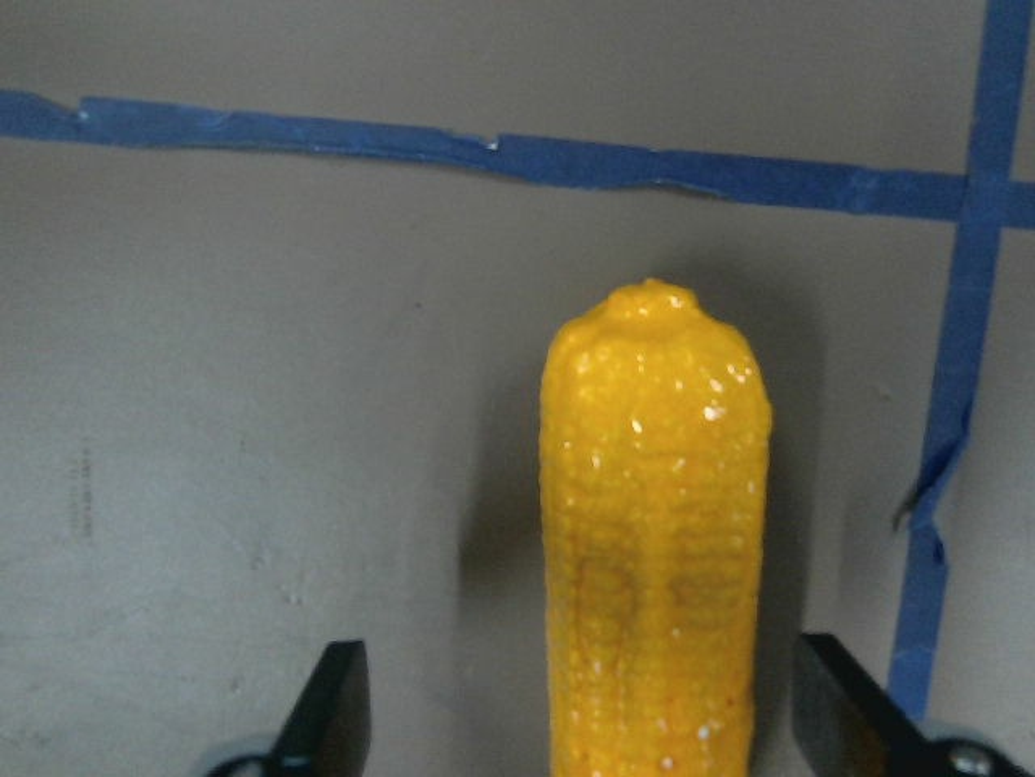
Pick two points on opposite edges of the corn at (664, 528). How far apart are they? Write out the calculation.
Real size ≈ 3.8 cm
Opposite edges: (544, 528), (760, 528)
Apparent size = 760 - 544 = 216 px
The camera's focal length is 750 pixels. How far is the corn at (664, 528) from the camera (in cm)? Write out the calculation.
Distance = focal length · real size / apparent size = 750 · 3.8 / 216 = 13.2 cm
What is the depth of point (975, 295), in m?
0.156
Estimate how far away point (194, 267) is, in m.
0.156
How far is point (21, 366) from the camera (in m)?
0.158
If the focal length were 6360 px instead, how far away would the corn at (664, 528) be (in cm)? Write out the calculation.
Distance = focal length · real size / apparent size = 6360 · 3.8 / 216 = 111.9 cm
